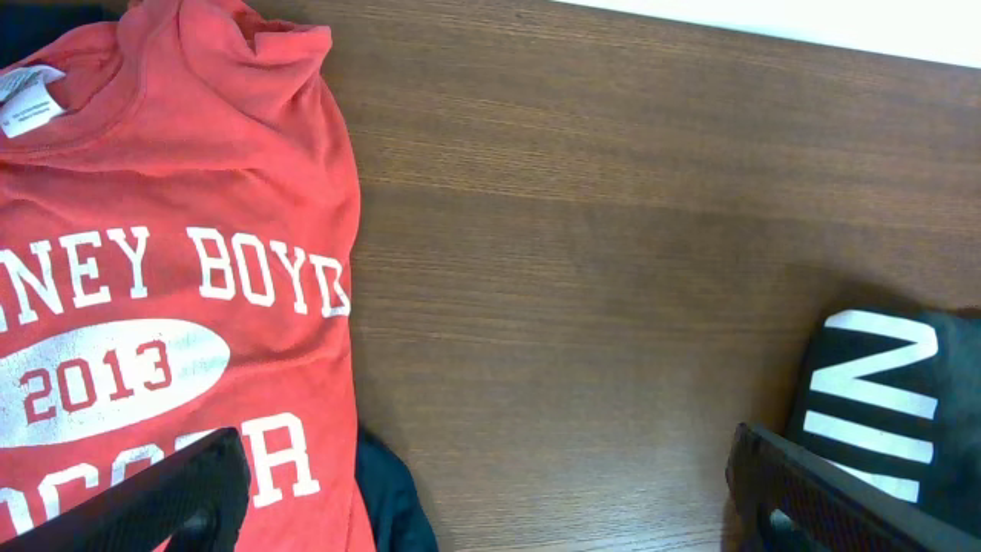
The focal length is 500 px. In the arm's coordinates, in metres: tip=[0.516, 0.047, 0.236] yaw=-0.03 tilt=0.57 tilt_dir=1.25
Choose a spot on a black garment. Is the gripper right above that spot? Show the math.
Black garment: at (886, 407)
Spot straight below the gripper: (425, 357)
Offset right in the picture ≈ 0.311 m
Offset up in the picture ≈ -0.033 m
Picture right, in the arm's axes = (cos(yaw), sin(yaw)) = (cos(-0.03), sin(-0.03)) = (1.000, -0.030)
Picture up, in the arm's axes = (-sin(yaw), cos(yaw)) = (0.030, 1.000)
Move = offset right × picture right + offset up × picture up = 0.311 × (1.000, -0.030) + (-0.033) × (0.030, 1.000) = (0.310, -0.042) m
Target = tip + move = (0.516, 0.047) + (0.310, -0.042) = (0.826, 0.005) m
Length of the move = √(0.310² + (-0.042)²) = 0.313 m
Lined up (within 0.02 m)? 0.313 ≥ 0.02, so no
